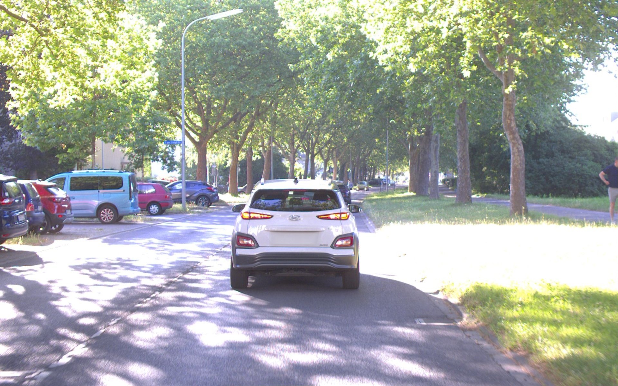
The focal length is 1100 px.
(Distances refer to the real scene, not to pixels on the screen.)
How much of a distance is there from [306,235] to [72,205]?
17.6 metres

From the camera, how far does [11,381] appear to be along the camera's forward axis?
8.52 m

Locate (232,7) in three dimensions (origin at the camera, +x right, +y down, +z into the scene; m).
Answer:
(-4.26, -10.32, 63.11)

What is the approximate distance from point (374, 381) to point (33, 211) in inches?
669

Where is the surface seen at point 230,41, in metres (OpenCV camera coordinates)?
(-4.27, -8.20, 61.87)

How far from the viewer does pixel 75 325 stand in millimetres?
11833

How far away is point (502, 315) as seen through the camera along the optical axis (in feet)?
37.6

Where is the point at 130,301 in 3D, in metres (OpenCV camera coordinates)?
(-2.28, 1.44, 14.27)

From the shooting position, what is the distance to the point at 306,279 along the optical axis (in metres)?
15.4

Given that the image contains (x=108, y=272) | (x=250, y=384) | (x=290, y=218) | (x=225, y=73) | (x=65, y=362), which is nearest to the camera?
(x=250, y=384)

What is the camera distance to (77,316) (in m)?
12.7

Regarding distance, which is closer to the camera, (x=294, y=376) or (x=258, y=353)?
(x=294, y=376)

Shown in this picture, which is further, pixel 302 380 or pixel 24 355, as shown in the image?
pixel 24 355

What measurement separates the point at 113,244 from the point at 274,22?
3878 centimetres

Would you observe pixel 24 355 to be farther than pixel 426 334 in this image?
No

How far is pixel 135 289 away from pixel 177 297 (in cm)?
124

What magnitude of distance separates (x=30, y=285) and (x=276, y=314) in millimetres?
5149

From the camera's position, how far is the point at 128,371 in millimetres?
8916

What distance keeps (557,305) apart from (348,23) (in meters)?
36.8

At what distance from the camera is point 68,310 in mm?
13187

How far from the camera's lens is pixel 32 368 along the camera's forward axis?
9.17 metres

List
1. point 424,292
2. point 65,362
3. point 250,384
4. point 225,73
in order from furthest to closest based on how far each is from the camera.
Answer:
point 225,73 > point 424,292 > point 65,362 > point 250,384

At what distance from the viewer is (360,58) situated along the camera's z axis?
48410 mm
